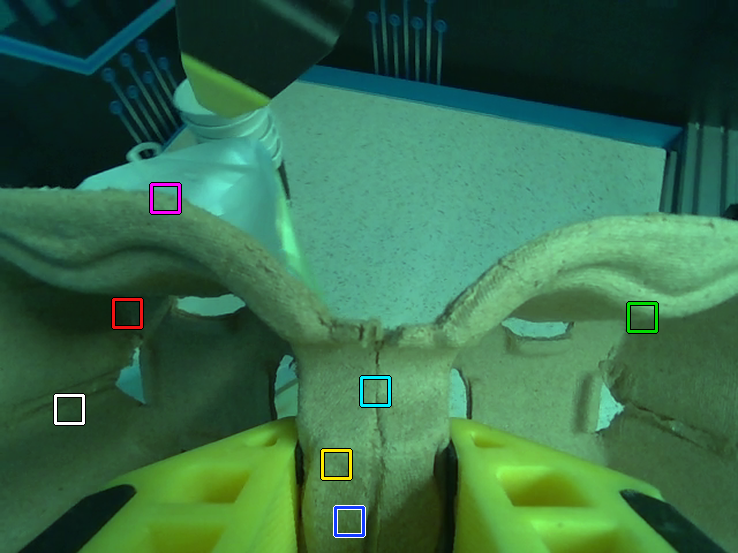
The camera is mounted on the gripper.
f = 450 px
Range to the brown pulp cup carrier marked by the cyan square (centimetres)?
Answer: That's 7.0 centimeters.
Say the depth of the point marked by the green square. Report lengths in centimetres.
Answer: Approximately 8.3 centimeters.
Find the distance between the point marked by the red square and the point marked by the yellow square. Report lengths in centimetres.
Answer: Looks like 7.1 centimeters.
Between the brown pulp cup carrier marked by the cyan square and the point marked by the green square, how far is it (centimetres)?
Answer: Roughly 5.2 centimeters in a straight line.
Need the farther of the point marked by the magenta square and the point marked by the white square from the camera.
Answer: The point marked by the white square is more distant.
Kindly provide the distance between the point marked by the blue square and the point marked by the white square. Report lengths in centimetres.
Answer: About 8.0 centimeters, straight-line.
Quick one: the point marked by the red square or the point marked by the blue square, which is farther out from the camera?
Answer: The point marked by the red square is further.
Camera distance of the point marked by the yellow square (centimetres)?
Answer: Looks like 7.0 centimeters.
